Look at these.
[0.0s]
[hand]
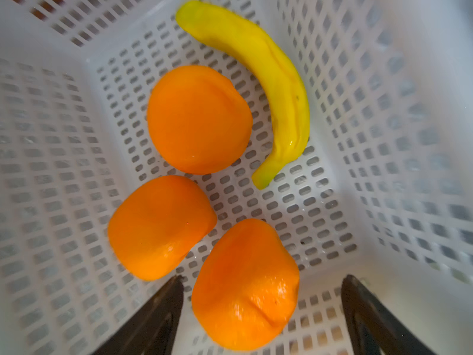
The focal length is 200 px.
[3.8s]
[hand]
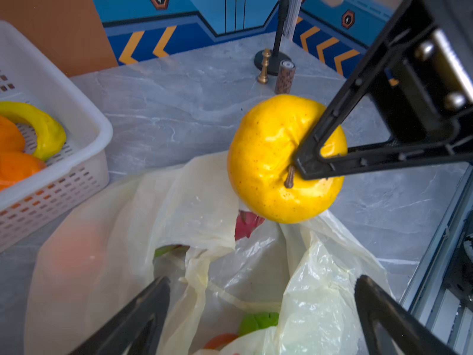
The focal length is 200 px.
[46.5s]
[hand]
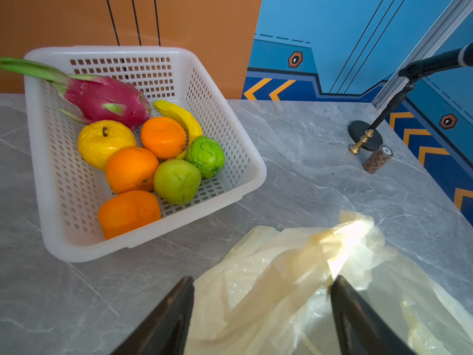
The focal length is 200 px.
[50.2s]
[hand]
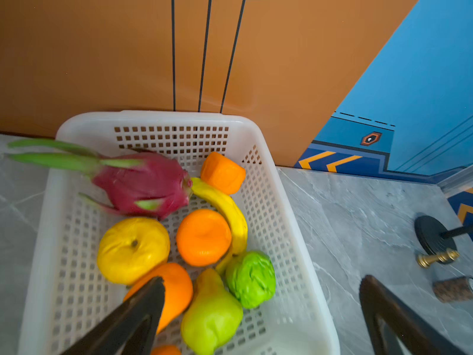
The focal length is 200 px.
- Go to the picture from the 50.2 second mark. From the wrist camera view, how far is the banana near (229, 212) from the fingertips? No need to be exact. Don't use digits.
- Nine inches
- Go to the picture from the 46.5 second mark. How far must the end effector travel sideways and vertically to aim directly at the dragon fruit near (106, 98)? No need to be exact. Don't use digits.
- Ten inches to the left, then two inches up
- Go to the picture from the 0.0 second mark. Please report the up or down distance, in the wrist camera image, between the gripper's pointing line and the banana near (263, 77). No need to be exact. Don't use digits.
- Three inches up
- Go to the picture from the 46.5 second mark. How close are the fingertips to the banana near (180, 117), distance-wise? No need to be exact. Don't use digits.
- Sixteen inches
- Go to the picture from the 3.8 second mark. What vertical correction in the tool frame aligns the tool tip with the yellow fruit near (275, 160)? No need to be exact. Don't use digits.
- Two inches up
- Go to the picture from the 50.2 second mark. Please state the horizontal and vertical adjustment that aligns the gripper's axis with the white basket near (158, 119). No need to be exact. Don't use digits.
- Six inches to the left, then one inch up
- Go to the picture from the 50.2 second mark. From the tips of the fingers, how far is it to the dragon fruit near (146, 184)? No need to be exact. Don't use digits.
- Nine inches
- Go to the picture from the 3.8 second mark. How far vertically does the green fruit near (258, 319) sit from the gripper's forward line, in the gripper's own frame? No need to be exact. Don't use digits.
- Six inches down
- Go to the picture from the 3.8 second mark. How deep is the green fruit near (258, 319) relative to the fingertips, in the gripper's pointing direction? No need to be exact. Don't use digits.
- Three inches
